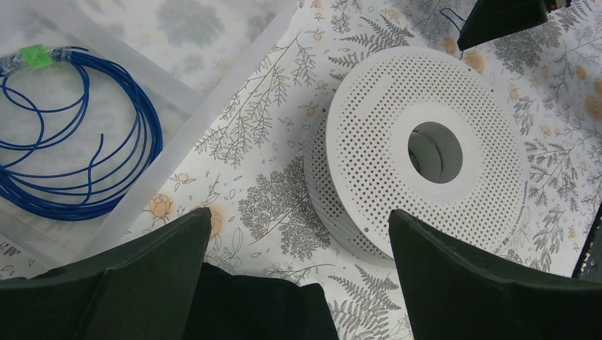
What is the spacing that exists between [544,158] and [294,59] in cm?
33.3

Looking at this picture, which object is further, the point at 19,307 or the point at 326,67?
the point at 326,67

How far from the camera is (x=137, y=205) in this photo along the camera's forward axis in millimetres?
244

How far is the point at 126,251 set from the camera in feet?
0.303

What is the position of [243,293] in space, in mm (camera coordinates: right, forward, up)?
(-42, 231, -92)

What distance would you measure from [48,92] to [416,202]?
1.012ft

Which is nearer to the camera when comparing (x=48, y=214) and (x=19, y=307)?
(x=19, y=307)

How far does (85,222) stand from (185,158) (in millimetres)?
90

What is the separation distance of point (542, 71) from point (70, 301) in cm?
54.2

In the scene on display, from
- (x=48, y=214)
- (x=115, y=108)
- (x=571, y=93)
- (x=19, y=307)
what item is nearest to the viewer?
(x=19, y=307)

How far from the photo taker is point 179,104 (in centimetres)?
28.2

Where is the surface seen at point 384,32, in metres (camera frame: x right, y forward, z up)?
(0.097, 0.364, 0.161)

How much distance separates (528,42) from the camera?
1.392 feet

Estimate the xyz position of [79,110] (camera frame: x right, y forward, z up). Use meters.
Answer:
(-0.178, 0.252, 0.048)

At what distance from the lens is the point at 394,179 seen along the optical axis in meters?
0.246

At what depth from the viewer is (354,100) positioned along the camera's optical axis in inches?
9.97

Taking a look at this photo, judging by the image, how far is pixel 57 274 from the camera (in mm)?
73

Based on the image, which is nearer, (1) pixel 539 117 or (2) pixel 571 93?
(1) pixel 539 117

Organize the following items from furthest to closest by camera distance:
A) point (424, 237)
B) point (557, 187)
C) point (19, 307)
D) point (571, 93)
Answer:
1. point (571, 93)
2. point (557, 187)
3. point (424, 237)
4. point (19, 307)

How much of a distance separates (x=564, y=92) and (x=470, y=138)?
267 mm

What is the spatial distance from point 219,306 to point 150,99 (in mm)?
182

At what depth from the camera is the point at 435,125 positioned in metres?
0.274

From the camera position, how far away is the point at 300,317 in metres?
0.225
